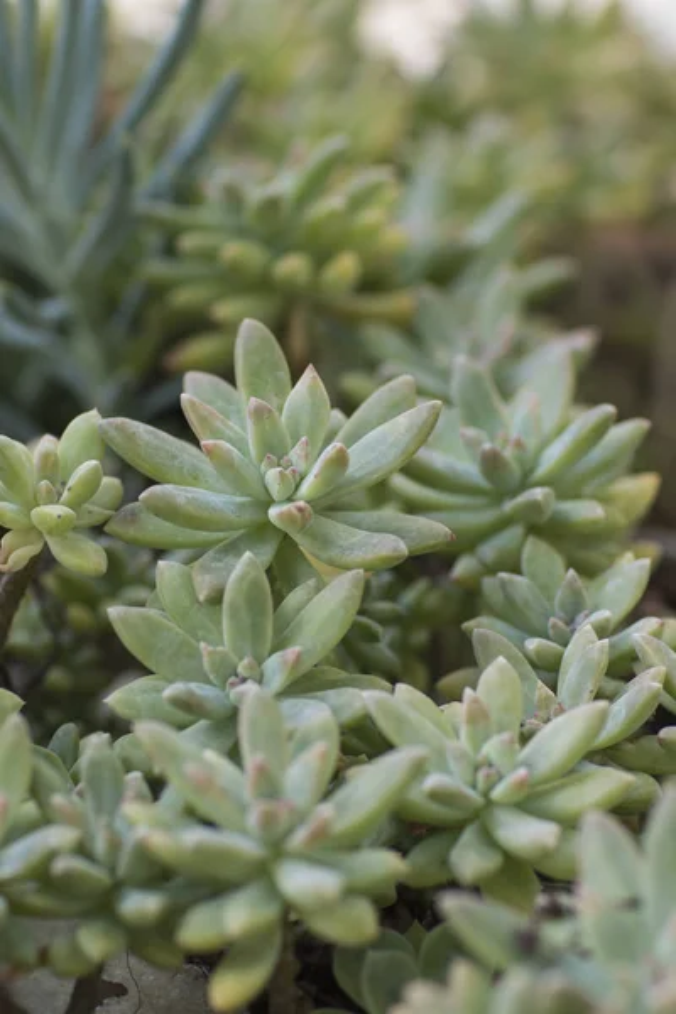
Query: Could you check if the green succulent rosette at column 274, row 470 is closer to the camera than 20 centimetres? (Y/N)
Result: N
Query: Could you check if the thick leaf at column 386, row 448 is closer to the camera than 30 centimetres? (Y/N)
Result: N
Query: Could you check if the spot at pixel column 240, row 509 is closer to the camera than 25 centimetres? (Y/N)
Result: N
